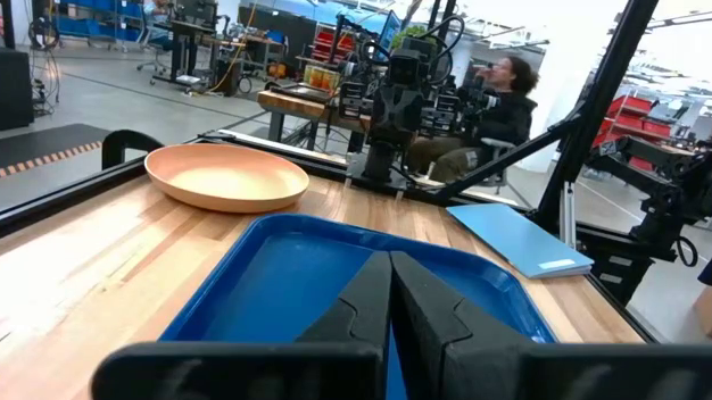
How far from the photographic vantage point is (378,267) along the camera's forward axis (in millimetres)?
91

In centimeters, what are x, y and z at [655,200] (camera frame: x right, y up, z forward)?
(62.6, -0.1, 75.6)

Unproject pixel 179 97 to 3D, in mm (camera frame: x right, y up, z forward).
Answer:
(-2349, 1368, 4901)

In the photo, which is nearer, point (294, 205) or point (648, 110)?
point (294, 205)

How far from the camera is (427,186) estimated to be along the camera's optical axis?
0.766 meters

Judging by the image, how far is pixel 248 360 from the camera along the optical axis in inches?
1.36

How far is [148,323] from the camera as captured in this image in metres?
0.303

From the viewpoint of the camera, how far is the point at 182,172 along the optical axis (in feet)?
2.015

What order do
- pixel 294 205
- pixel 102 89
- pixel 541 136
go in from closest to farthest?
pixel 294 205 < pixel 541 136 < pixel 102 89

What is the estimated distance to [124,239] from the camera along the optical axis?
0.408 meters

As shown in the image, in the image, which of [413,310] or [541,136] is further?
[541,136]

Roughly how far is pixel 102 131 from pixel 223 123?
1.242 meters

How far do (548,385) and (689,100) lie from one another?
6.059 metres

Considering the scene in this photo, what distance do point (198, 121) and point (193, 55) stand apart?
5.783 feet

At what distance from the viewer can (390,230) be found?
0.590 metres

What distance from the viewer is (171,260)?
1.278ft

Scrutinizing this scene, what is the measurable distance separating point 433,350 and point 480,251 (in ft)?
1.814

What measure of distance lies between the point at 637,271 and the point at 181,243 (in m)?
0.879

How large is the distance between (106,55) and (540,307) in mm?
6951

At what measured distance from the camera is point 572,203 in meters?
0.702

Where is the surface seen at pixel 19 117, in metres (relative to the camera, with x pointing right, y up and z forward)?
(-2.638, 0.647, 2.889)

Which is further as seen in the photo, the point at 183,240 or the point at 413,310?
the point at 183,240

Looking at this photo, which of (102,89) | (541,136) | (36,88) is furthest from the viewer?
(102,89)
